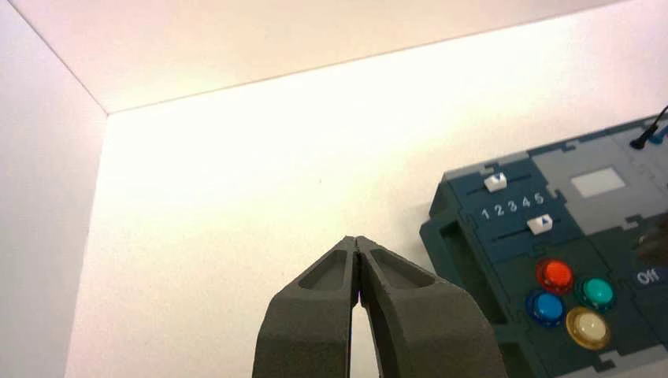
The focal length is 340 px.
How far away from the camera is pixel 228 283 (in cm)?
42.4

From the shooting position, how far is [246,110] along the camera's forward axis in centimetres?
57.1

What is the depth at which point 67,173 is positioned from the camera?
459mm

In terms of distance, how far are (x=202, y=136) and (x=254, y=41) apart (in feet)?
0.569

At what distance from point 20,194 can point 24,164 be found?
1.52 inches

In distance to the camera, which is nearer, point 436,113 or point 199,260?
point 199,260

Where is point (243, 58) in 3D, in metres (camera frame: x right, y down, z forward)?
(-0.146, -0.218, 0.560)

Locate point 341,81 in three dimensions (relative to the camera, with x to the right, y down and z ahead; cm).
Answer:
(1.5, -18.8, 58.7)

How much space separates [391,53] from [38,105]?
1.752ft

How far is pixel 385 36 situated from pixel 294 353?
23.86 inches

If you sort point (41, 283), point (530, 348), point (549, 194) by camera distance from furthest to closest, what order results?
point (41, 283), point (549, 194), point (530, 348)

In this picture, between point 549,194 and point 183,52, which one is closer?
point 549,194

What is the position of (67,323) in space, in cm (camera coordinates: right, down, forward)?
(-31.9, 16.0, 40.6)

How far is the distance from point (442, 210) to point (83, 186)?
49.2 cm

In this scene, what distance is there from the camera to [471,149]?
495 millimetres

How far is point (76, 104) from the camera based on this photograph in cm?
50.5

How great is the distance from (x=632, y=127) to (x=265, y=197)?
45.6 centimetres

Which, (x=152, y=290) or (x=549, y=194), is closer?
(x=549, y=194)

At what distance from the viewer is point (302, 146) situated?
1.716 ft

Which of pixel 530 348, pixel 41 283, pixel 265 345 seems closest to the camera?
pixel 265 345

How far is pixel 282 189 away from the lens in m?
0.486

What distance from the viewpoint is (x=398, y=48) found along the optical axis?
613mm

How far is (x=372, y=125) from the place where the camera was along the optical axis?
20.94 inches
